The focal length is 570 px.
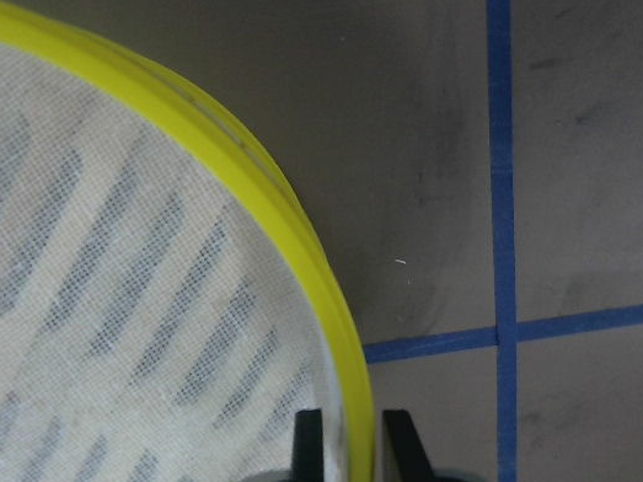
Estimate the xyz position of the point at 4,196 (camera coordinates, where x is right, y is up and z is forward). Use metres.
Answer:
(-0.081, 0.011, 0.144)

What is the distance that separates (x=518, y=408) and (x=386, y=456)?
0.508 feet

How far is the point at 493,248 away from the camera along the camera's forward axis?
254mm

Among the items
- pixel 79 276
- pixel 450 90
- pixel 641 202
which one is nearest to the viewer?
pixel 79 276

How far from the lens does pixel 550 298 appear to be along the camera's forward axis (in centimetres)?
26.3

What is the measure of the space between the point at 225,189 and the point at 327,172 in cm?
9.7

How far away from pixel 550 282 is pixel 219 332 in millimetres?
169

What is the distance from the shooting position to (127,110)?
0.450 ft

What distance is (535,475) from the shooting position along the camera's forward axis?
0.289m

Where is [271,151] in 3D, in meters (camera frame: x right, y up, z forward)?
(-0.021, 0.036, 0.231)

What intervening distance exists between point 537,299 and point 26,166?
0.217 metres

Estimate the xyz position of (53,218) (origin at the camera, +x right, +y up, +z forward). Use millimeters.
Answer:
(-69, 6, 146)

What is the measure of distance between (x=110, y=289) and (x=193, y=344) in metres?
0.027

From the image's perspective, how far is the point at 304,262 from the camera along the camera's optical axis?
0.126m

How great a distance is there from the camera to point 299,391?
16.1cm

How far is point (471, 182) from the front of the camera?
0.244m

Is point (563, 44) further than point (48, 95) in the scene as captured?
Yes

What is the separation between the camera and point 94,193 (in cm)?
14.4

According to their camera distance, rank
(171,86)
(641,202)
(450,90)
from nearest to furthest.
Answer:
(171,86) < (450,90) < (641,202)

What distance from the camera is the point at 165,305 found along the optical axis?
0.508 feet

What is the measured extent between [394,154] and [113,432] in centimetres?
14.8

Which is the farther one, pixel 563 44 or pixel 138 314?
pixel 563 44
